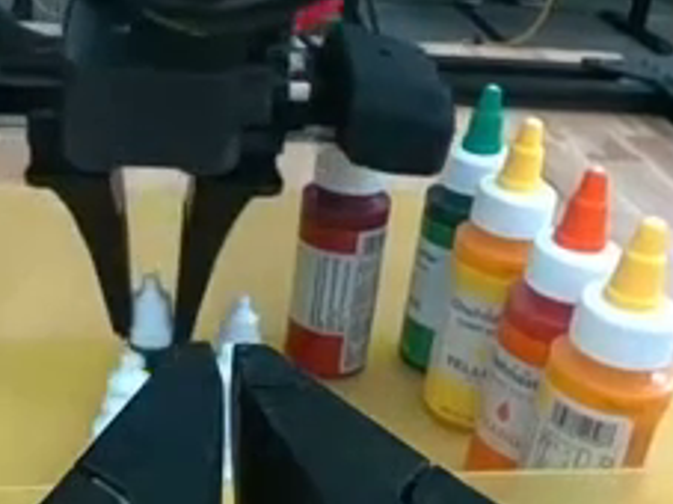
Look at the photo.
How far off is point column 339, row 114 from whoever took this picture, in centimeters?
It's 31.2 cm away.
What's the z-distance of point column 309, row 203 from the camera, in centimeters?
Somewhere near 38.3 cm.
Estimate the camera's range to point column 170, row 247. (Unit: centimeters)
It's 40.9 cm away.
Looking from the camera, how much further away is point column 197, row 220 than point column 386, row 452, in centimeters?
Point column 197, row 220 is farther by 23.7 cm.
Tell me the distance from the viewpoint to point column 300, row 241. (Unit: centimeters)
Approximately 39.0 cm.
